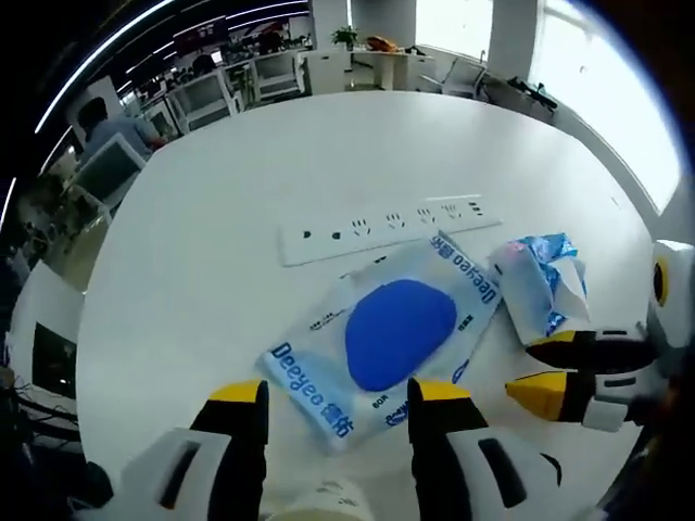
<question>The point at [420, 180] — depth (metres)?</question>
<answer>0.225 m.</answer>
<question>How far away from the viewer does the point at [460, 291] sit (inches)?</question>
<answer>6.2 in.</answer>
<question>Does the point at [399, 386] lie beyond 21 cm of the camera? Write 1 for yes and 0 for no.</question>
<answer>0</answer>
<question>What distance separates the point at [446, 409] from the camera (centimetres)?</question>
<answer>7.2 cm.</answer>
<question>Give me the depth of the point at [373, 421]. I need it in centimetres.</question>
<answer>12.3 cm.</answer>
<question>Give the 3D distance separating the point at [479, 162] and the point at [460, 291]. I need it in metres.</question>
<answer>0.214 m.</answer>
